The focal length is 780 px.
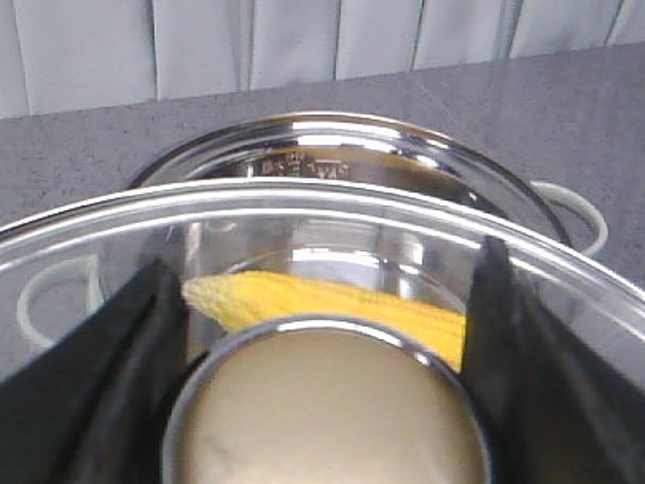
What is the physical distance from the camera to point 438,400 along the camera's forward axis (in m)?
0.101

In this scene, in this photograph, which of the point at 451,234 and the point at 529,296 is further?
the point at 451,234

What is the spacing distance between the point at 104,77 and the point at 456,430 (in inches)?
26.75

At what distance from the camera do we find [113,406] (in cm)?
9.0

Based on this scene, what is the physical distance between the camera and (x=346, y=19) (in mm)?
776

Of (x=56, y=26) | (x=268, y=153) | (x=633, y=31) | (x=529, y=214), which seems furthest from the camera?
(x=633, y=31)

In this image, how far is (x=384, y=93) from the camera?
2.624 ft

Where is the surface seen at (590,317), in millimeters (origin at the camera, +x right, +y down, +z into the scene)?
(60, 17, 178)

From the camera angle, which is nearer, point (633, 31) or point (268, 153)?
point (268, 153)

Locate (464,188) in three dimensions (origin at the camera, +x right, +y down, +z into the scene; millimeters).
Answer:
(83, -31, 456)

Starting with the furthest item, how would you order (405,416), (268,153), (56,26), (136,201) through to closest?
(56,26), (268,153), (136,201), (405,416)

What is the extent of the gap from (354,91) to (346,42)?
0.052 meters

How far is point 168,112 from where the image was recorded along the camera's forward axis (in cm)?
73.8

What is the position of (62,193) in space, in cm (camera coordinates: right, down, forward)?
(-20.6, -3.9, 62.8)

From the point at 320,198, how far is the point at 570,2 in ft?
2.515

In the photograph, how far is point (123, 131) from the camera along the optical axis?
0.705 m

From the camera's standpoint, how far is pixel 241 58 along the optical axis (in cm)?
76.2

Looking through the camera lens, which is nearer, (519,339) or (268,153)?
(519,339)

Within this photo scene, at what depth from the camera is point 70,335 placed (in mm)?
96

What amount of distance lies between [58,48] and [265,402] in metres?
0.653

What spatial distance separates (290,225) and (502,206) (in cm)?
25.1

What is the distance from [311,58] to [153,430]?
72.5 centimetres

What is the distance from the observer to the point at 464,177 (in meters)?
0.456
